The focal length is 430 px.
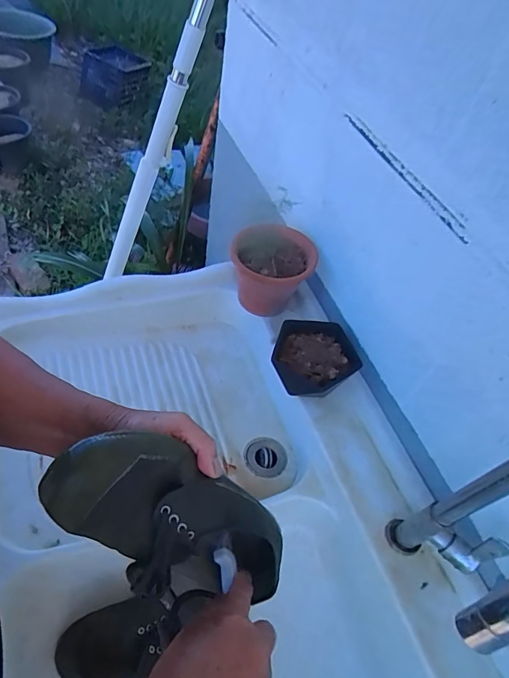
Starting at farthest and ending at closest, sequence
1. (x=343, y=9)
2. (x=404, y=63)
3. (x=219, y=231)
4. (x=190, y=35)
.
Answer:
(x=219, y=231), (x=190, y=35), (x=343, y=9), (x=404, y=63)

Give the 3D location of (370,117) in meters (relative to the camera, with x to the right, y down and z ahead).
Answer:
(0.133, -0.263, 0.573)

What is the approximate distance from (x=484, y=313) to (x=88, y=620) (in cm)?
58.6

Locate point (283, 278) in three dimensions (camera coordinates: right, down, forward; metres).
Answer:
(0.035, -0.084, 0.651)

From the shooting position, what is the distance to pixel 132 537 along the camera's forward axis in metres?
0.317

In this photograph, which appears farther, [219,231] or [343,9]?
[219,231]

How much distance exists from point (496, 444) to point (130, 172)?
2.333 meters

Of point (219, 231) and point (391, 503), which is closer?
point (391, 503)

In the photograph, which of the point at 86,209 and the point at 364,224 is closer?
the point at 364,224

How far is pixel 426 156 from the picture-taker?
0.494 metres

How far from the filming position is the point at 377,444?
61.6cm

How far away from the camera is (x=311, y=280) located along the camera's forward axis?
74.6 cm

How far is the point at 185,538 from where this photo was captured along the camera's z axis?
13.18 inches

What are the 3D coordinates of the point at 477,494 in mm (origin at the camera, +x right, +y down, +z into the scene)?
(200, 146, 418)

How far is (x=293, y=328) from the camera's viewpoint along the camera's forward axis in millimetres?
668

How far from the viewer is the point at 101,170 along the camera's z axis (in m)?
2.418

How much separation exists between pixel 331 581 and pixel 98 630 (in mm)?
330

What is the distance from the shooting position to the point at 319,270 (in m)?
0.728

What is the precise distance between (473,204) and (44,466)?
1.942 ft

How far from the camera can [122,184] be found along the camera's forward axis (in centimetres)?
230.6

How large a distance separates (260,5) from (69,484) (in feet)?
2.697

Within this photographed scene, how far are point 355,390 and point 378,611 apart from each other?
30.3 cm

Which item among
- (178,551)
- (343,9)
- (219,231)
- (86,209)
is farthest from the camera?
(86,209)
